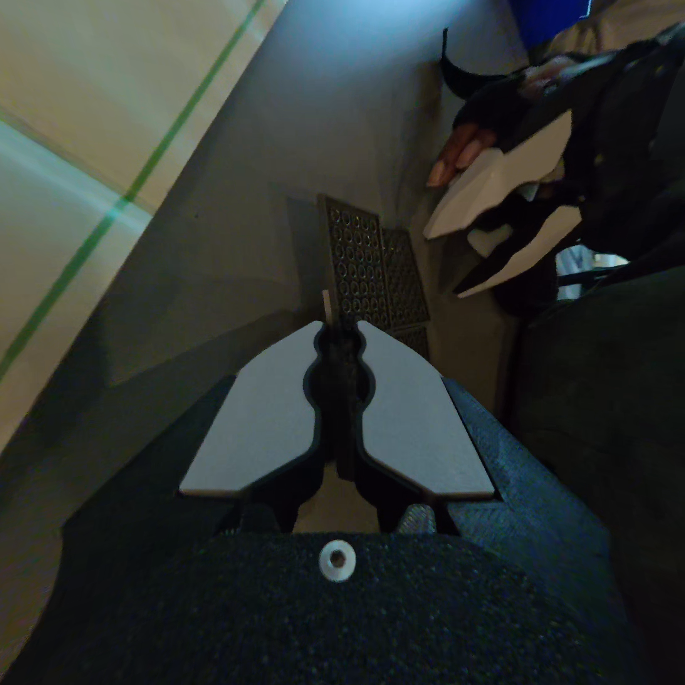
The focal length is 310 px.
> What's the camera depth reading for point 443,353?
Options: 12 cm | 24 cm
24 cm
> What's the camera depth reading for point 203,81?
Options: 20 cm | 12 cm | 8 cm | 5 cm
12 cm
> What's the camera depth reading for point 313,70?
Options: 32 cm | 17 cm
17 cm
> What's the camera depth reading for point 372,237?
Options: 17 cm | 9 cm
17 cm
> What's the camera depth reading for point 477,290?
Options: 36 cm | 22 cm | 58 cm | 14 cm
22 cm
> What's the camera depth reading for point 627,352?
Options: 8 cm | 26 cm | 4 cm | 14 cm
26 cm
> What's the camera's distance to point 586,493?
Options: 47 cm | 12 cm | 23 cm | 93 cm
23 cm
